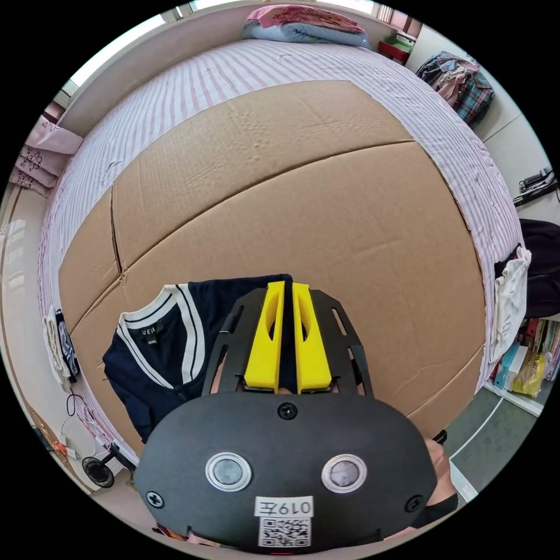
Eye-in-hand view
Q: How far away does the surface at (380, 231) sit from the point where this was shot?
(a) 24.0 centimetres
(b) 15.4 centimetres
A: a
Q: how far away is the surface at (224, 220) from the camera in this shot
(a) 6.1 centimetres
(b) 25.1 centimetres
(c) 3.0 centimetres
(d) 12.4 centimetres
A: b
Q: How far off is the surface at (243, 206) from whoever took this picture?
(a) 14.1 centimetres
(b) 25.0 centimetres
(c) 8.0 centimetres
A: b
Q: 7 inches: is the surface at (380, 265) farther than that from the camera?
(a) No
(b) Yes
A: b
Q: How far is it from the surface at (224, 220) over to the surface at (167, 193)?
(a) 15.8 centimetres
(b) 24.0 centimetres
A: a
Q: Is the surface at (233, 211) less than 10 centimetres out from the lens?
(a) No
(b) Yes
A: a
